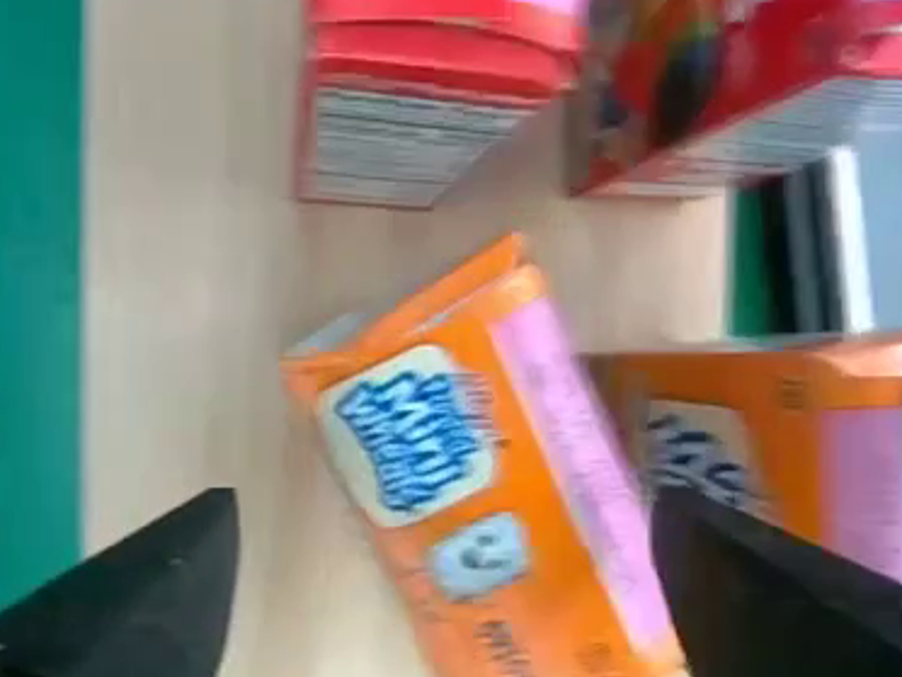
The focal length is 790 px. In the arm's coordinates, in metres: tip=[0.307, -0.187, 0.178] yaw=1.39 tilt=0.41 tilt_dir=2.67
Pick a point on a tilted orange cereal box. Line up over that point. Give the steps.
Tilted orange cereal box: pixel (483, 510)
Going straight down, the gripper lands at: (458, 526)
Error right in the picture ≈ 0.004 m
Error up in the picture ≈ 0.002 m
Picture right, in the arm's axes = (cos(yaw), sin(yaw)) = (cos(1.39), sin(1.39)) = (0.180, 0.984)
Picture up, in the arm's axes = (-sin(yaw), cos(yaw)) = (-0.984, 0.180)
Move = error right * picture right + error up * picture up = 0.004 * (0.180, 0.984) + 0.002 * (-0.984, 0.180) = (-0.001, 0.004) m
Goal = tip + move = (0.307, -0.187) + (-0.001, 0.004) = (0.306, -0.183) m
Length of the move = sqrt((-0.001)^2 + 0.004^2) = 0.004 m
Lined up before moving (within 0.02 m)? 0.004 < 0.02, so yes
